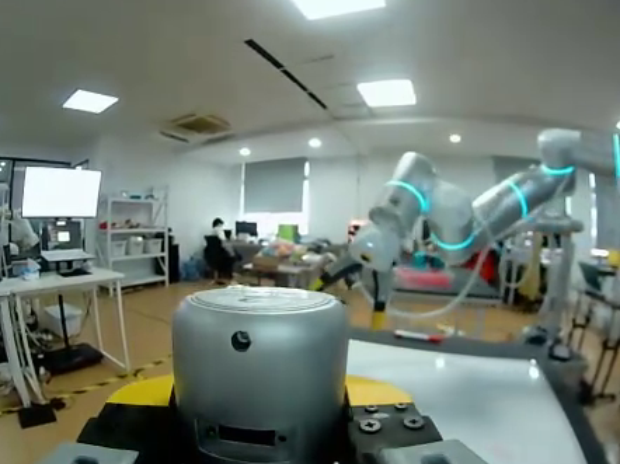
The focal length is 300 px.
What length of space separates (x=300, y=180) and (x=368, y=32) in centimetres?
342.2

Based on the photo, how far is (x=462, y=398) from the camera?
0.45m

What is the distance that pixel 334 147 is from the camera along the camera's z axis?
4957 mm

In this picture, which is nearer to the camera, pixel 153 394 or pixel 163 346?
pixel 153 394

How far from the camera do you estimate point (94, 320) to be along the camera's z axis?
1.78 metres

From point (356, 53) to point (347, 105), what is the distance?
1.24 meters

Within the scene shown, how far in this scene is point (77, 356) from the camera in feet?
5.19

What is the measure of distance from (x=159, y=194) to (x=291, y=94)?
2.96 meters

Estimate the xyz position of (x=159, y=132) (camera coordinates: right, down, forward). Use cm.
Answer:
(-234.9, -164.7, 413.5)

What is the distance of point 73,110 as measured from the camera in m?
2.68

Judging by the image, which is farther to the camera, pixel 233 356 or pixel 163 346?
pixel 163 346

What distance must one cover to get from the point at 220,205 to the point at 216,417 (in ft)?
19.60

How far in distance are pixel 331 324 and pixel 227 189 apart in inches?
239.63

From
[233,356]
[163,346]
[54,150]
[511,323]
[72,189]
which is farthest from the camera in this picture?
[54,150]

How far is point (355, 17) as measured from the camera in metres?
1.82

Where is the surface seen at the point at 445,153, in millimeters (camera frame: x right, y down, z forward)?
(2306, -1325, 4533)

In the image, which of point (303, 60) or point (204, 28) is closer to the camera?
point (204, 28)

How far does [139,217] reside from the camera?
4.42 metres

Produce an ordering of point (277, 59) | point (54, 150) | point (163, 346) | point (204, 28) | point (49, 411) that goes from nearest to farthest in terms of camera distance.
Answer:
point (49, 411) < point (204, 28) < point (163, 346) < point (277, 59) < point (54, 150)

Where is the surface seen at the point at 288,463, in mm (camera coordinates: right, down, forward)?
(-3, 62, 62)

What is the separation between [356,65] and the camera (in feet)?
8.42

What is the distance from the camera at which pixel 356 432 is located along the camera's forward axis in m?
0.06

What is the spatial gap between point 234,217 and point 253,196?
2.346 ft
